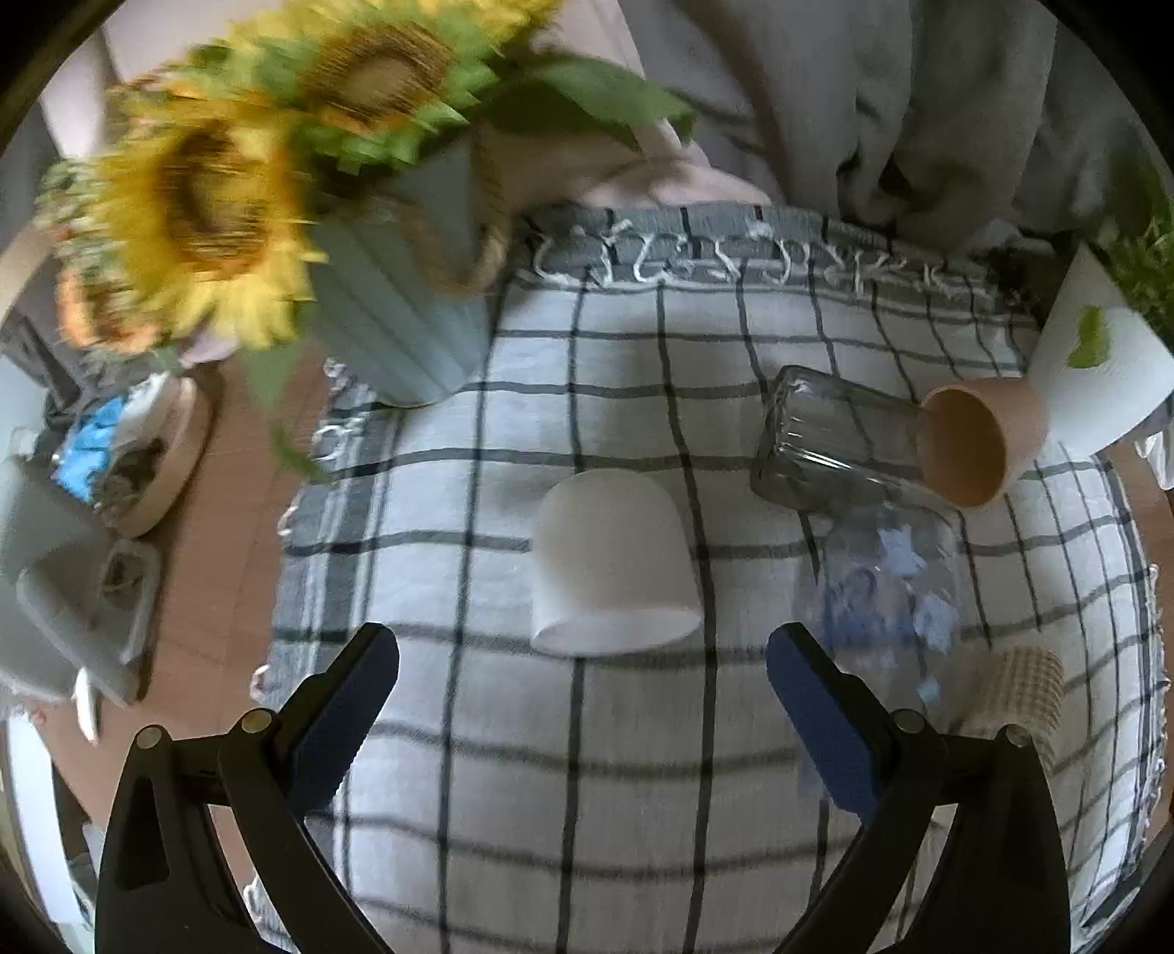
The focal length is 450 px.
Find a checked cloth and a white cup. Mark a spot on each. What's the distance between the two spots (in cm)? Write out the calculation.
Checked cloth: pixel (587, 806), depth: about 17.0 cm
White cup: pixel (613, 562), depth: about 15.7 cm
Gap in the image plane: about 11.7 cm
Depth gap = 17.0 - 15.7 = 1.3 cm
Total distance = sqrt(gap in the image plane^2 + depth gap^2) = sqrt(11.7^2 + 1.3^2) = 11.8 cm
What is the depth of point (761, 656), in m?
0.193
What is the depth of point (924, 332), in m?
0.279
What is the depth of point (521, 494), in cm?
24.7
